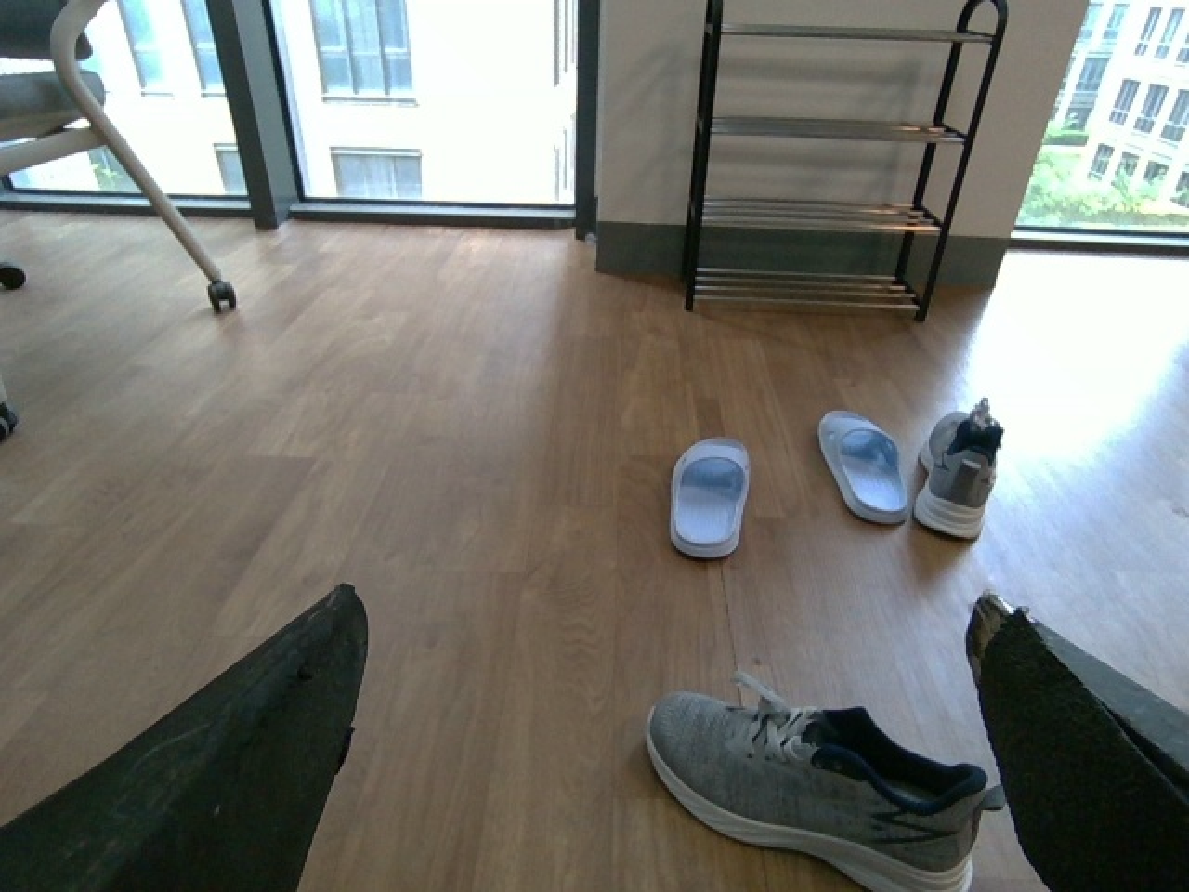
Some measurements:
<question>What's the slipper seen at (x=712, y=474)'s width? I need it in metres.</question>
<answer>0.090</answer>
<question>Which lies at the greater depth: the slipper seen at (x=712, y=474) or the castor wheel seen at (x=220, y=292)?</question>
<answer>castor wheel</answer>
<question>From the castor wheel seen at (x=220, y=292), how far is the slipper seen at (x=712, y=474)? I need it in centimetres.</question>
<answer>114.0</answer>
